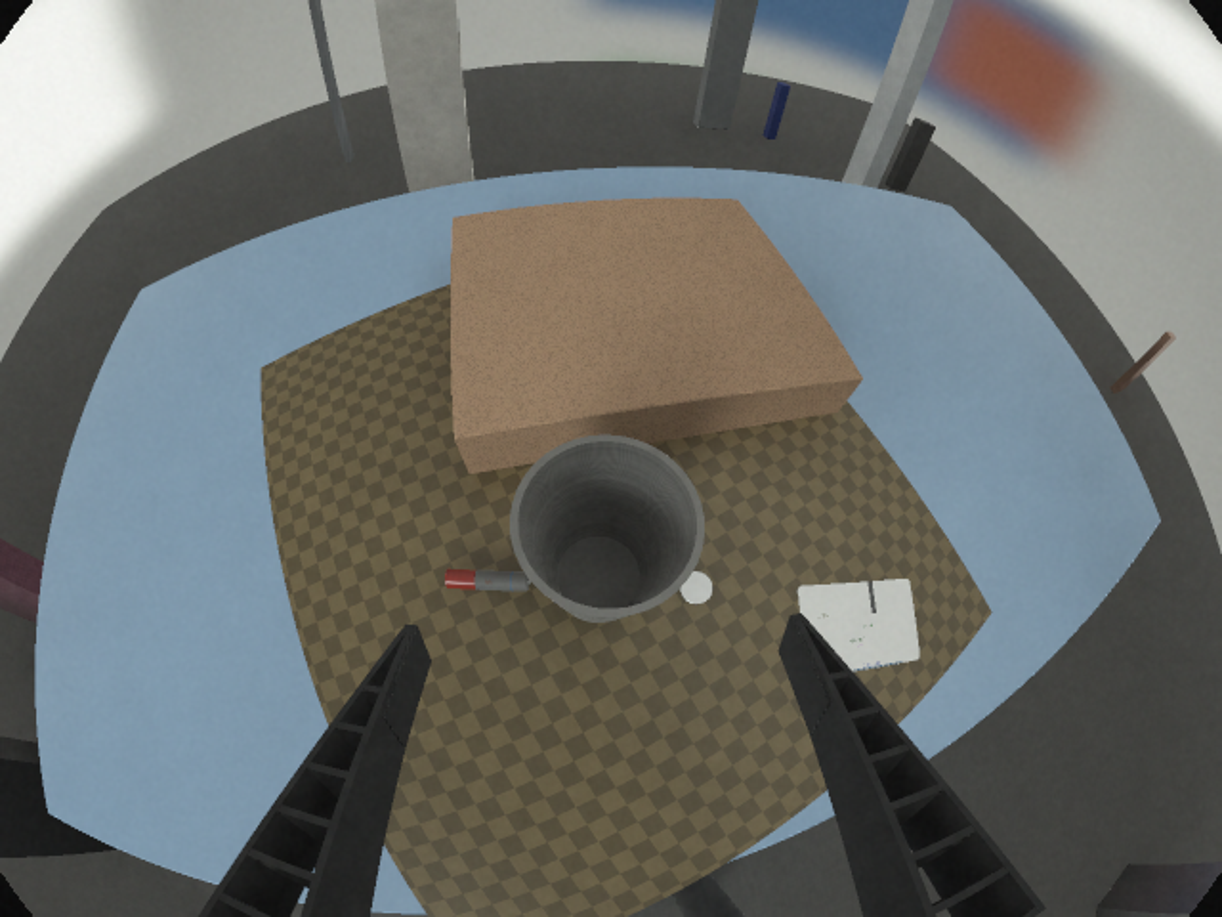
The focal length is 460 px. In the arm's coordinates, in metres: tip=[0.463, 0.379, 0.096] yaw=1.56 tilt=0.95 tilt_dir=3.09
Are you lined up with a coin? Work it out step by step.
Coin: pixel (697, 589)
Spot straight below the gripper: (591, 667)
Offset right in the image ~ 0.058 m
Offset up in the image ~ 0.040 m
Image right, in the arm's axes = (cos(yaw), sin(yaw)) = (cos(1.56), sin(1.56)) = (0.011, 1.000)
Image up, in the arm's axes = (-sin(yaw), cos(yaw)) = (-1.000, 0.011)
Move = offset right * image right + offset up * image up = 0.058 * (0.011, 1.000) + 0.040 * (-1.000, 0.011) = (-0.039, 0.058) m
Goal = tip + move = (0.463, 0.379) + (-0.039, 0.058) = (0.424, 0.437) m
Distance to move = sqrt((-0.039)**2 + 0.058**2) = 0.070 m
Lined up (within 0.02 m)? 0.070 >= 0.02, so no
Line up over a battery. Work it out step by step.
Battery: pixel (487, 579)
Spot straight below the gripper: (591, 667)
Offset right in the image ~ -0.053 m
Offset up in the image ~ 0.043 m
Image right, in the arm's axes = (cos(yaw), sin(yaw)) = (cos(1.56), sin(1.56)) = (0.011, 1.000)
Image up, in the arm's axes = (-sin(yaw), cos(yaw)) = (-1.000, 0.011)
Move = offset right * image right + offset up * image up = -0.053 * (0.011, 1.000) + 0.043 * (-1.000, 0.011) = (-0.044, -0.053) m
Goal = tip + move = (0.463, 0.379) + (-0.044, -0.053) = (0.419, 0.326) m
Distance to move = sqrt((-0.044)**2 + (-0.053)**2) = 0.069 m
Lined up before moving (within 0.02 m)? 0.069 >= 0.02, so no
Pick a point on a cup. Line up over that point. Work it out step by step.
Cup: pixel (606, 526)
Spot straight below the gripper: (591, 667)
Offset right in the image ~ 0.008 m
Offset up in the image ~ 0.072 m
Image right, in the arm's axes = (cos(yaw), sin(yaw)) = (cos(1.56), sin(1.56)) = (0.011, 1.000)
Image up, in the arm's axes = (-sin(yaw), cos(yaw)) = (-1.000, 0.011)
Move = offset right * image right + offset up * image up = 0.008 * (0.011, 1.000) + 0.072 * (-1.000, 0.011) = (-0.072, 0.009) m
Goal = tip + move = (0.463, 0.379) + (-0.072, 0.009) = (0.391, 0.388) m
Distance to move = sqrt((-0.072)**2 + 0.009**2) = 0.073 m
Lined up before moving (within 0.02 m)? 0.073 >= 0.02, so no
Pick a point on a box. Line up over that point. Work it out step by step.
Box: pixel (629, 327)
Spot straight below the gripper: (591, 667)
Offset right in the image ~ 0.024 m
Offset up in the image ~ 0.190 m
Image right, in the arm's axes = (cos(yaw), sin(yaw)) = (cos(1.56), sin(1.56)) = (0.011, 1.000)
Image up, in the arm's axes = (-sin(yaw), cos(yaw)) = (-1.000, 0.011)
Move = offset right * image right + offset up * image up = 0.024 * (0.011, 1.000) + 0.190 * (-1.000, 0.011) = (-0.190, 0.026) m
Goal = tip + move = (0.463, 0.379) + (-0.190, 0.026) = (0.273, 0.405) m
Distance to move = sqrt((-0.190)**2 + 0.026**2) = 0.192 m
Lined up before moving (within 0.02 m)? 0.192 >= 0.02, so no
